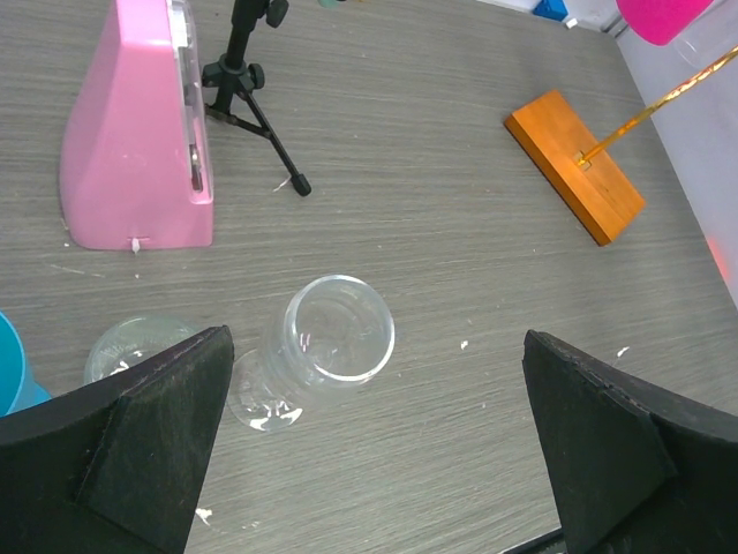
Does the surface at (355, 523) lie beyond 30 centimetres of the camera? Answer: yes
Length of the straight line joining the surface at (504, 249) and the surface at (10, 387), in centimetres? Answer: approximately 48 centimetres
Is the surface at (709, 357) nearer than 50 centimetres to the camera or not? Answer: no
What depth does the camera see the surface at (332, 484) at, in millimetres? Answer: approximately 405 millimetres
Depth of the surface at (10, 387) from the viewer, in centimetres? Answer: approximately 26 centimetres
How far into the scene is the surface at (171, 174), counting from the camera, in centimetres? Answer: approximately 34 centimetres
